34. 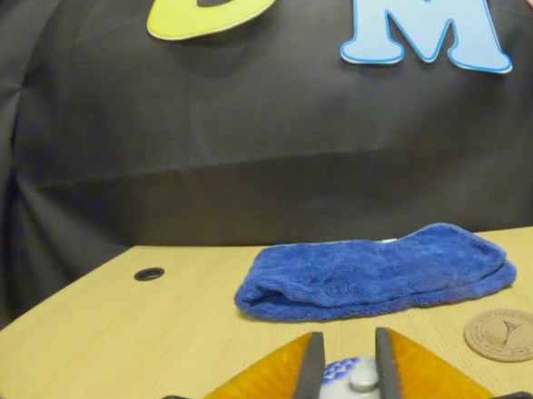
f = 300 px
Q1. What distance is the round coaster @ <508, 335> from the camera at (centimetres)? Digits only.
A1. 17.3

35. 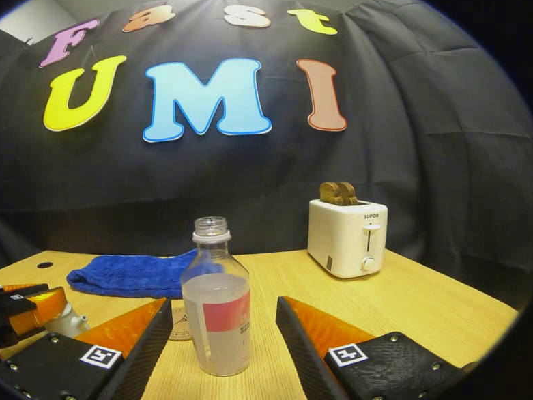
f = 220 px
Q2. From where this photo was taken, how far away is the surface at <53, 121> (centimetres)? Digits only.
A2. 41.1

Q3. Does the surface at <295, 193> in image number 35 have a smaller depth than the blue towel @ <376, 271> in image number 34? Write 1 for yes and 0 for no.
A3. 0

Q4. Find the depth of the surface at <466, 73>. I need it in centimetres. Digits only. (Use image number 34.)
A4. 42.7

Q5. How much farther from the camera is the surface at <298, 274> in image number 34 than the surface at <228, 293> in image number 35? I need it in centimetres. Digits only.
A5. 21.6

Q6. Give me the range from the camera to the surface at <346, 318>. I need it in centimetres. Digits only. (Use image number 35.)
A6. 25.8

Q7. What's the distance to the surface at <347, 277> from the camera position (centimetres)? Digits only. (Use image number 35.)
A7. 37.6

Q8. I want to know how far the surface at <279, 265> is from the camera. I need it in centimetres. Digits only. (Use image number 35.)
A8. 48.7

